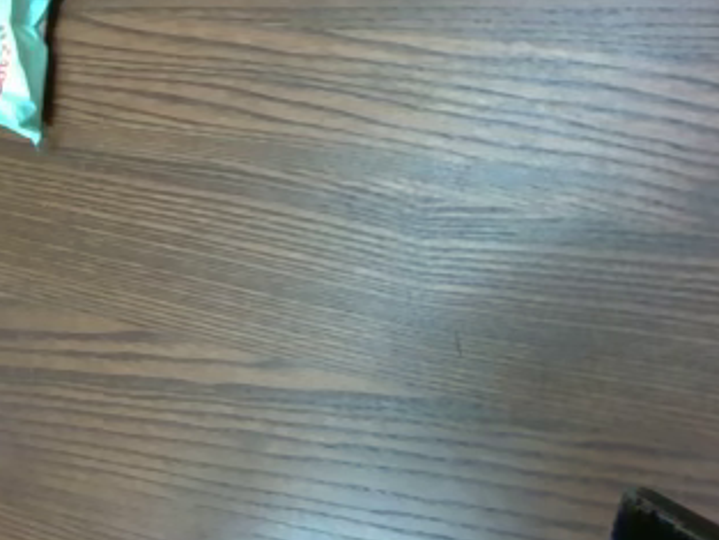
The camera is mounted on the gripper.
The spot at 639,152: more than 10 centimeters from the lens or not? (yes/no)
yes

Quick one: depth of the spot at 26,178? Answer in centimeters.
39.7 centimeters

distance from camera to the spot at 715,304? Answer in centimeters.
33.7 centimeters

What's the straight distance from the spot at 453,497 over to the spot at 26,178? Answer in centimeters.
28.2 centimeters

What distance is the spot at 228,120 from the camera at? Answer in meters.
0.372 meters

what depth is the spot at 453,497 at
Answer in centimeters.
36.2 centimeters

